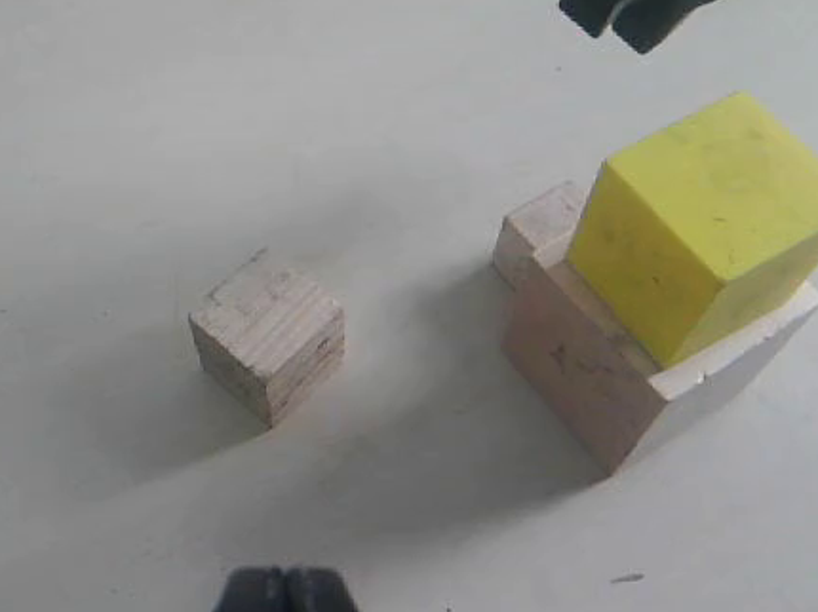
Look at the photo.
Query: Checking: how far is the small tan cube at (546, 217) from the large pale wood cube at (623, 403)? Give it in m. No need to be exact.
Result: Roughly 0.11 meters
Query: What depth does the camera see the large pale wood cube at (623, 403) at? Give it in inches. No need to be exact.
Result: Roughly 15 inches
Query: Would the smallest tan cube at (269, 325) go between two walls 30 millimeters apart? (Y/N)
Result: N
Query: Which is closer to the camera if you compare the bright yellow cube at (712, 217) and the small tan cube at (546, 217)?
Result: The bright yellow cube
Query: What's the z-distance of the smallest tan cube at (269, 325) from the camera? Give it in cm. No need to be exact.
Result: Roughly 40 centimeters
